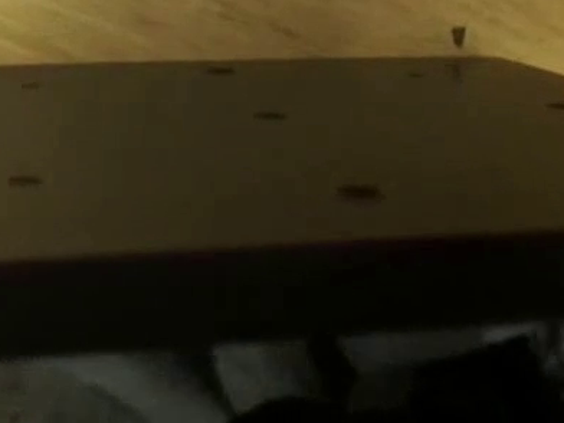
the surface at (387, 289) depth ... 100 mm
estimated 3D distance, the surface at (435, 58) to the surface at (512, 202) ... 129 mm
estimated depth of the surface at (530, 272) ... 103 mm
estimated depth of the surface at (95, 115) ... 167 mm
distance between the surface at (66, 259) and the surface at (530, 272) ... 44 mm
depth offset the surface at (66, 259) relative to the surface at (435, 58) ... -145 mm
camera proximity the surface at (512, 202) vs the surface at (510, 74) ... the surface at (512, 202)
